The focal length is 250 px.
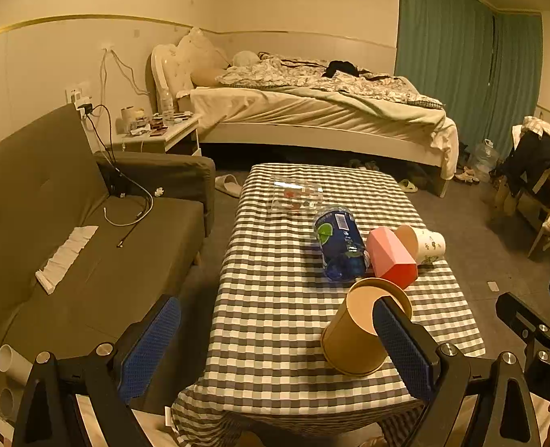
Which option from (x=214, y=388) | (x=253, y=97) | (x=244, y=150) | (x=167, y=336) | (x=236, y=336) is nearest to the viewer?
(x=167, y=336)

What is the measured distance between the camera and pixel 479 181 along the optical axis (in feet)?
6.215

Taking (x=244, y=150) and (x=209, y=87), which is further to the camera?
(x=244, y=150)

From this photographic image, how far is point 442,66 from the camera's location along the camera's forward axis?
7.030 ft

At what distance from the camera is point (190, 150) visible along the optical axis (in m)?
1.450

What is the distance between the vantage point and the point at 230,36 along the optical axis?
7.476 feet

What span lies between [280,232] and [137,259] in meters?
0.471

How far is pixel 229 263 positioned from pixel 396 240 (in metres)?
0.261

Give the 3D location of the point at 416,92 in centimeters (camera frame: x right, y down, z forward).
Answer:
(124.9, -116.8, 171.0)

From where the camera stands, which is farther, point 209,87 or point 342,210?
point 209,87

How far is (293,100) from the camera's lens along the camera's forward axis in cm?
137.7

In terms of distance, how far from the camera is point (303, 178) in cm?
60.1

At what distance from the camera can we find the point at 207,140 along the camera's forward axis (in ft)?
5.041

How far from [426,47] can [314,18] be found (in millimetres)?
1430

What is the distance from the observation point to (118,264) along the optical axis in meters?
0.615

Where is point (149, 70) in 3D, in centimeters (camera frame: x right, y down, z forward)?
(-81.6, -100.1, 123.4)

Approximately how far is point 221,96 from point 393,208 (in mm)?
1320

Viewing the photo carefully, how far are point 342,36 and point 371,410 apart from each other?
313.9cm

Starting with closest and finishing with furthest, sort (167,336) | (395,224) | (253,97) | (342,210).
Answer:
(167,336)
(342,210)
(395,224)
(253,97)

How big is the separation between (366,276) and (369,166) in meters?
1.484

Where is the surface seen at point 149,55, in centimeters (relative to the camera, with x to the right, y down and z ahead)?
(-81.1, -109.2, 117.7)

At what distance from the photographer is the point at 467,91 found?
222.0 centimetres
